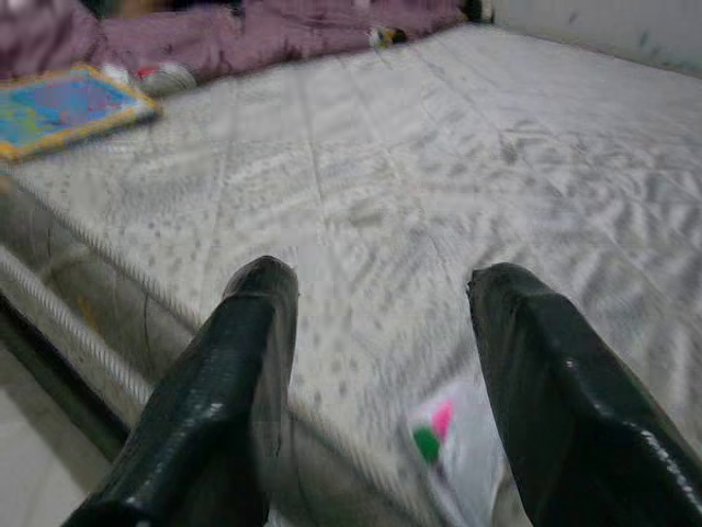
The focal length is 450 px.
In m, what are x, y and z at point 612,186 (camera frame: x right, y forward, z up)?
(0.328, 0.554, 0.093)

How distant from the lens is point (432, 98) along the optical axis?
74.7cm

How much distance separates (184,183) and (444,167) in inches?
11.84

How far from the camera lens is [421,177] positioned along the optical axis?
51.7 cm

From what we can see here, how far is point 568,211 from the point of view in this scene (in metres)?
0.49

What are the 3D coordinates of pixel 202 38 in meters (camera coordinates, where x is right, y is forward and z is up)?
(-0.267, 0.797, 0.399)

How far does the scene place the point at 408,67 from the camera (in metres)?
0.87

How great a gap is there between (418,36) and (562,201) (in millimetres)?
748

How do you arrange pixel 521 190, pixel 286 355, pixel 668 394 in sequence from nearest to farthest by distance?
pixel 286 355 → pixel 668 394 → pixel 521 190

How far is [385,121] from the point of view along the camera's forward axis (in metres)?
0.64

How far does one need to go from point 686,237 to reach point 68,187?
63.7 cm

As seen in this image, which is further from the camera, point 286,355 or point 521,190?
point 521,190

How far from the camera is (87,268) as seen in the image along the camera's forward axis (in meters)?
0.36

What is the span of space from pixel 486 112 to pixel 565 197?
265 mm

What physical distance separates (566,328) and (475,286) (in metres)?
0.04

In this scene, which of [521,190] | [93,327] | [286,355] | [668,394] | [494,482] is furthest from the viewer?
[521,190]

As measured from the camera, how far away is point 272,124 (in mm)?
599

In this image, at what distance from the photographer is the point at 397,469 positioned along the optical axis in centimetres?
24.3

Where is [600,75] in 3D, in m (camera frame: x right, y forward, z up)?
(0.565, 1.000, 0.419)

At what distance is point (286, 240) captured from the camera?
1.292ft

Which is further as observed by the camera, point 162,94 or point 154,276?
point 162,94

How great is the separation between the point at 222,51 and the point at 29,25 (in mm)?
258

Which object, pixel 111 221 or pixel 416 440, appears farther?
pixel 111 221
